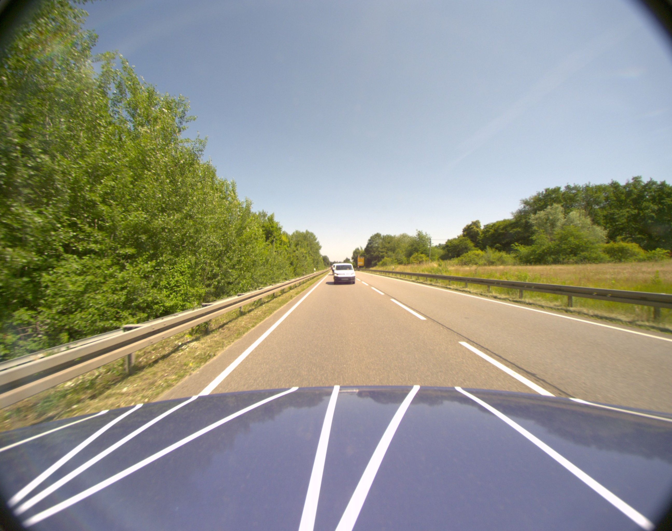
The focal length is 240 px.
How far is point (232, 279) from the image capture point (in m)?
10.3

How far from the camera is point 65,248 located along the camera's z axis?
4639 millimetres

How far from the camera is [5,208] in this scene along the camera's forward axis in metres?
4.00

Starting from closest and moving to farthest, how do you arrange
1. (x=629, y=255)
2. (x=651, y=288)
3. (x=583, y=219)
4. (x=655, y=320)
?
(x=655, y=320) → (x=651, y=288) → (x=629, y=255) → (x=583, y=219)

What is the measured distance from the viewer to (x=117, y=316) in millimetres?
4926

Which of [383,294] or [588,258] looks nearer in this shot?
[383,294]

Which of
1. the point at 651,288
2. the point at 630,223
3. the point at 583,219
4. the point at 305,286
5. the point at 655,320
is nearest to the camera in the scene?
the point at 655,320

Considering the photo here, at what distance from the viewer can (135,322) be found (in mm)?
5372

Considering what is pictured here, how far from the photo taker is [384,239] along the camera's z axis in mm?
75553

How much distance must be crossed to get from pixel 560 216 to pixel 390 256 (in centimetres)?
3555

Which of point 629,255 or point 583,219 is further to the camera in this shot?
point 583,219

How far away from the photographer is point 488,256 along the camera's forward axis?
4134cm

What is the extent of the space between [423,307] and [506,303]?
3213 mm

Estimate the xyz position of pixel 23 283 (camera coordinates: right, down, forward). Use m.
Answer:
(-5.70, 0.27, 4.29)

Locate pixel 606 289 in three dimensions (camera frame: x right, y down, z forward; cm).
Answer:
(1118, 88, 981)

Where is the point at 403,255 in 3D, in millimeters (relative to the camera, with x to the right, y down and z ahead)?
(17801, -3468, 64048)

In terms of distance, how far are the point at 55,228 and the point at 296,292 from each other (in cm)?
1100

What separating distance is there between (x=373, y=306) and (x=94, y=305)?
25.1 ft

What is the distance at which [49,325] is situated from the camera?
4145 mm

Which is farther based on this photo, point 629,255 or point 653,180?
point 653,180

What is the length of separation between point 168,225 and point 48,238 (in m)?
2.34

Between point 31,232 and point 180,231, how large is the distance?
10.8 ft

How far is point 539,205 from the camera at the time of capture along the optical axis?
159ft
